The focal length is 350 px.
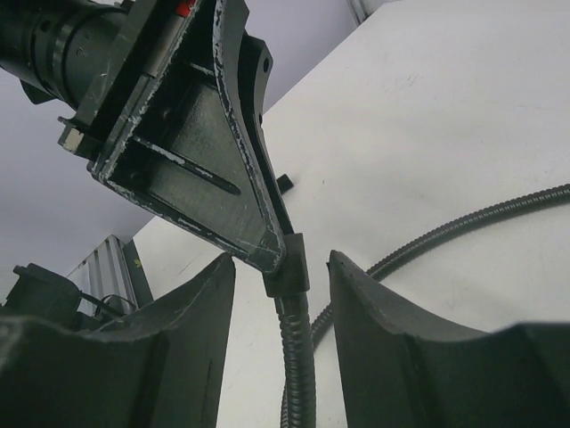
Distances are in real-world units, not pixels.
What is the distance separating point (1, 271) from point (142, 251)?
284 millimetres

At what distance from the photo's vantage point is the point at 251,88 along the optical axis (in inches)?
7.06

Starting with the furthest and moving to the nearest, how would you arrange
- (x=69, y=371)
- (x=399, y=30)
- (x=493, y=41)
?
(x=399, y=30) > (x=493, y=41) > (x=69, y=371)

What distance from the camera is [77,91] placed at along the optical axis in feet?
0.54

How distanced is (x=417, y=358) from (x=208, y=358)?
0.07 m

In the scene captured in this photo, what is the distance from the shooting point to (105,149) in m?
0.14

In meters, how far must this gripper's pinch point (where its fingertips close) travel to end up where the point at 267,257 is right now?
0.01

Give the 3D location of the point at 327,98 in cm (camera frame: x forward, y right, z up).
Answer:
(58.5, 7.0, 20.2)

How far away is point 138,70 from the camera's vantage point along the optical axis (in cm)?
14.6

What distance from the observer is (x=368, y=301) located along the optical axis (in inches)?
3.57

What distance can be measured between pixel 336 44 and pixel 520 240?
0.67m

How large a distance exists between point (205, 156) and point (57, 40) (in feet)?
0.31

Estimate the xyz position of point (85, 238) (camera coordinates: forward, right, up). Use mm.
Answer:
(682, -398, -39)

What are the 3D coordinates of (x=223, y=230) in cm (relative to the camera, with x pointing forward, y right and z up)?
(14.3, -2.5, -0.5)

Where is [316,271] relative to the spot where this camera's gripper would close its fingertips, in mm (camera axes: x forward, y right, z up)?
(206, 33, -36)

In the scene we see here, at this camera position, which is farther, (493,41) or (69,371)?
(493,41)

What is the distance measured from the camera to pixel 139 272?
1.856 ft

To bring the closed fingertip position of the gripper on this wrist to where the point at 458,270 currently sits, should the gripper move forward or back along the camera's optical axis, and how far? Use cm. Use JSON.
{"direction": "forward", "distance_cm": 12.8}

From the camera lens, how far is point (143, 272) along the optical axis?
1.825ft

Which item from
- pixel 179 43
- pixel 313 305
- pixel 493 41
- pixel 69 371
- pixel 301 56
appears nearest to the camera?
pixel 69 371

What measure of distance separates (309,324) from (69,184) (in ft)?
2.10

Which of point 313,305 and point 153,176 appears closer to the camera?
point 153,176

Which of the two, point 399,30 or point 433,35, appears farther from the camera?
point 399,30

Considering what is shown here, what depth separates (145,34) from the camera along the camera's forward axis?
0.467 feet

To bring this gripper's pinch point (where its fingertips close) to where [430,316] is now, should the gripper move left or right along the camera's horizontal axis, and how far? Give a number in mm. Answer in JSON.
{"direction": "right", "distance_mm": 35}

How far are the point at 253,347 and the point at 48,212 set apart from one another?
0.52 m

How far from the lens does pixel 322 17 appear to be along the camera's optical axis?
29.44 inches
